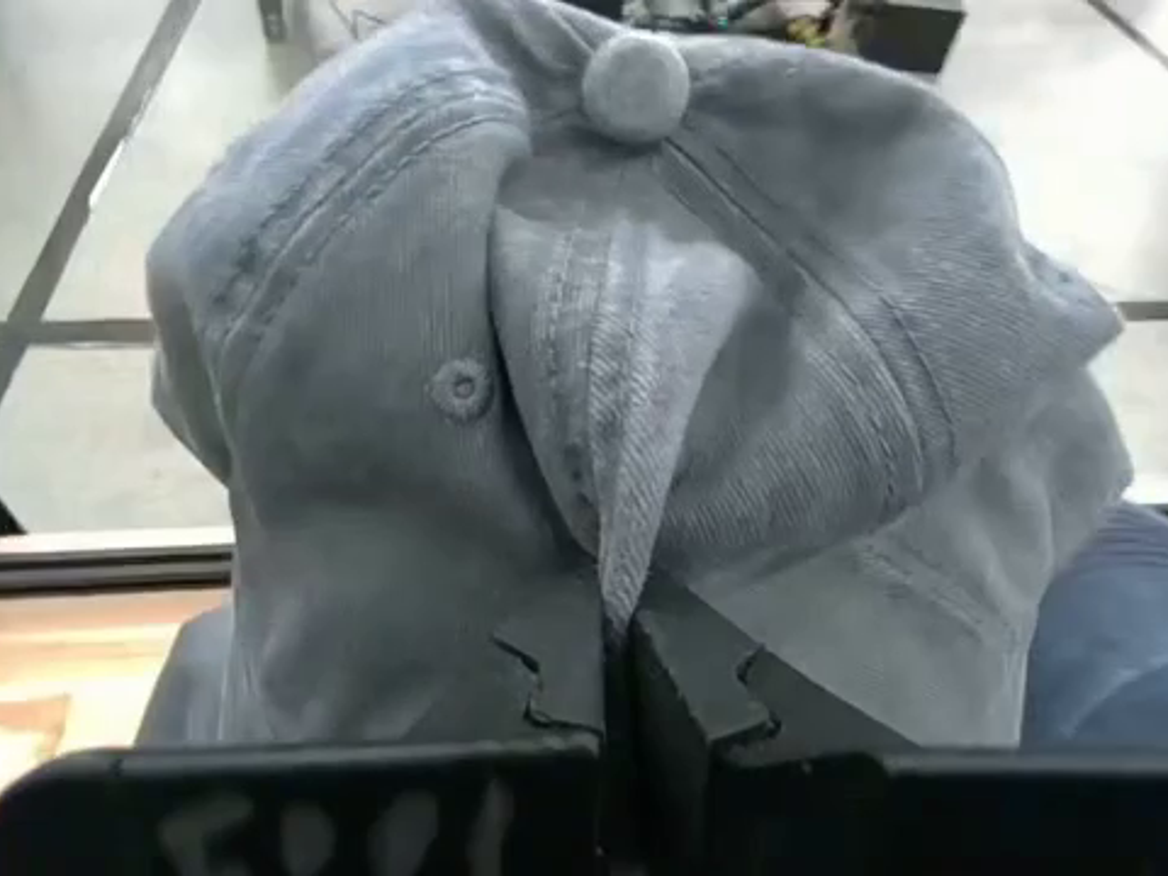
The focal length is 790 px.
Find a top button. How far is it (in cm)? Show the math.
Pixel: (633, 88)
Opposite edges: (580, 86), (689, 86)
Span in the image = 689 − 580 = 109 px
True span ≈ 1.6 cm
Depth = focal length × true span / span in the image = 790 × 1.6 / 109 = 11.6 cm
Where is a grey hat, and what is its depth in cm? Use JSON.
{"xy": [558, 341], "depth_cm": 10.2}
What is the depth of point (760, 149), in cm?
11.8
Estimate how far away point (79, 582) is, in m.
0.455
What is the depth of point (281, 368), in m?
0.107
